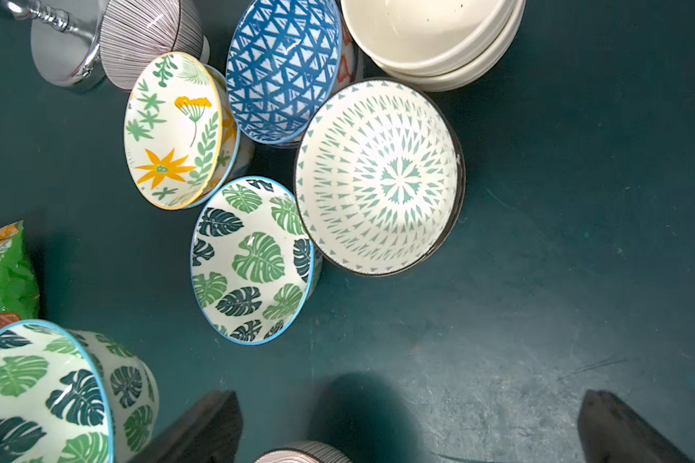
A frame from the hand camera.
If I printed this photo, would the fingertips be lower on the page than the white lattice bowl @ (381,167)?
yes

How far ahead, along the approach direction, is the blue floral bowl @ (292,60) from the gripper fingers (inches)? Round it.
11 in

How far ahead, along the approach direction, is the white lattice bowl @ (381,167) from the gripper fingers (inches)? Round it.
8 in

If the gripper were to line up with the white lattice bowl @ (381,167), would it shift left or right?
left

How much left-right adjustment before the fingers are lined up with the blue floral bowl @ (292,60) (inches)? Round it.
left 4 in

